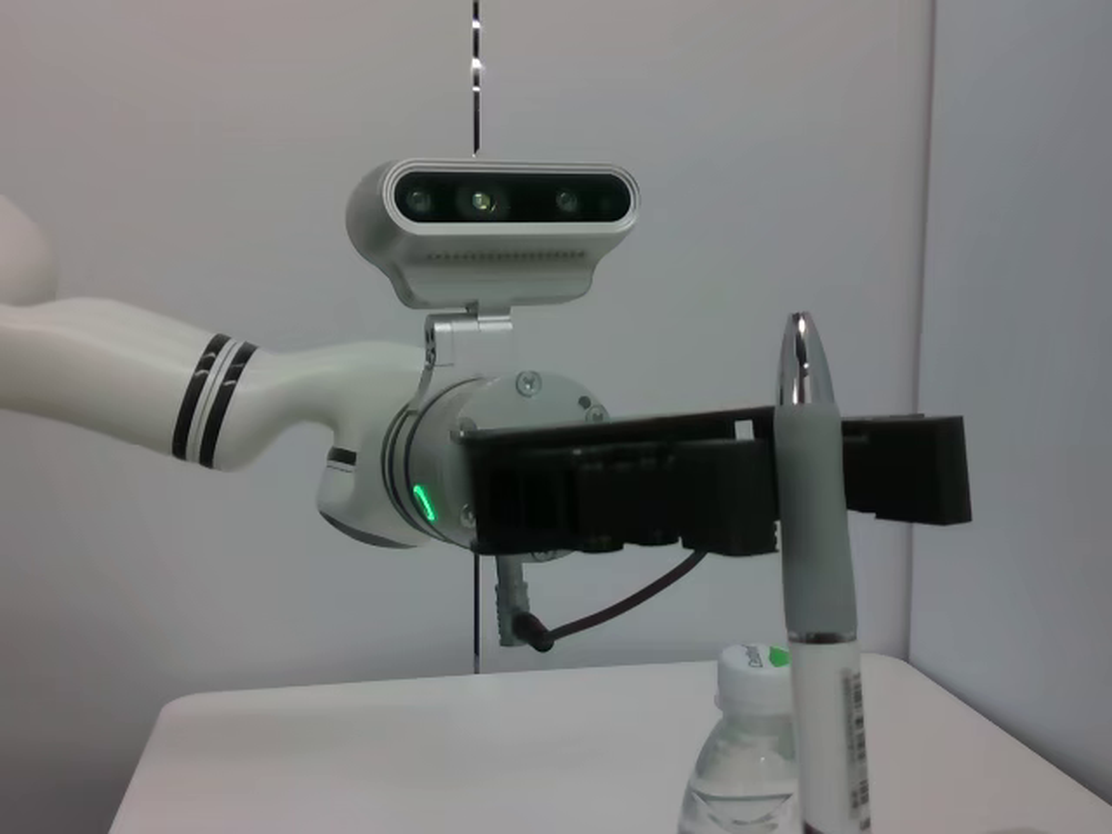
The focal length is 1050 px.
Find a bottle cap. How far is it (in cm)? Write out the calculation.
Position in the image: (754, 673)
Edge pixels: (754, 645), (754, 714)
Apparent size = 714 - 645 = 69 px
Actual size ≈ 2.6 cm
Depth = focal length · actual size / apparent size = 1050 · 2.6 / 69 = 39.6 cm
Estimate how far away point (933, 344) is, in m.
0.858
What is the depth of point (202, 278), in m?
0.784
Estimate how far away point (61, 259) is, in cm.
76.3
